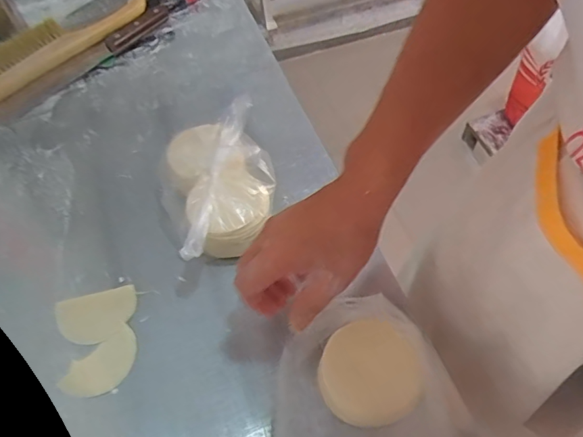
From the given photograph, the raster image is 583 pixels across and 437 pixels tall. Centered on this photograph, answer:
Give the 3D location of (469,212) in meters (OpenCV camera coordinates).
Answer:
(0.179, -0.006, 0.469)

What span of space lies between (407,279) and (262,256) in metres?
0.33

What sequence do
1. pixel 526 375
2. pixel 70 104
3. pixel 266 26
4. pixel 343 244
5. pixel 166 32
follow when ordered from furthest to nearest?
pixel 266 26
pixel 166 32
pixel 70 104
pixel 526 375
pixel 343 244

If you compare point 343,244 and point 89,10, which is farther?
point 89,10

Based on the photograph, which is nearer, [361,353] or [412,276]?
[361,353]

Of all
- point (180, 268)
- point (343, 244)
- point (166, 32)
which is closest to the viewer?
point (343, 244)

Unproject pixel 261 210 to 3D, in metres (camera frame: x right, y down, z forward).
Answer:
(-0.034, -0.009, 0.520)

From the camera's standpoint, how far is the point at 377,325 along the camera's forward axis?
44.8 centimetres

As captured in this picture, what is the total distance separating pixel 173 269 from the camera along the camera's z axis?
0.54 meters

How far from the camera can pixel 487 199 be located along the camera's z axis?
0.44 metres

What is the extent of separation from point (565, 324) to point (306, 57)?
6.487ft

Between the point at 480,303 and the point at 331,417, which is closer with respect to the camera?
the point at 331,417

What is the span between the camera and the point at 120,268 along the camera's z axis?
21.05 inches

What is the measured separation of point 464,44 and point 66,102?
594mm

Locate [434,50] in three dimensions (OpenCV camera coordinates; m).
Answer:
(0.106, -0.125, 0.344)

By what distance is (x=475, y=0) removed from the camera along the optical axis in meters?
0.33

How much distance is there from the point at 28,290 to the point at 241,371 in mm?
267

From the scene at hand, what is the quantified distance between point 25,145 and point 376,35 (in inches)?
77.48

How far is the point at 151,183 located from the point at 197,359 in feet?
0.82

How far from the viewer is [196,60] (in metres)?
0.75

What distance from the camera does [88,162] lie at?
2.076 ft

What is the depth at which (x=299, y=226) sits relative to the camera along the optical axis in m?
0.36

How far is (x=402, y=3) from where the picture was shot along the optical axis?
8.162 feet
